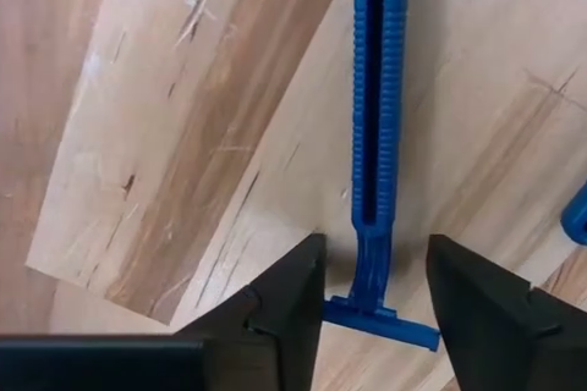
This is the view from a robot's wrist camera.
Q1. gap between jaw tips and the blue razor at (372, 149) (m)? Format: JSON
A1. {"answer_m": 0.036}

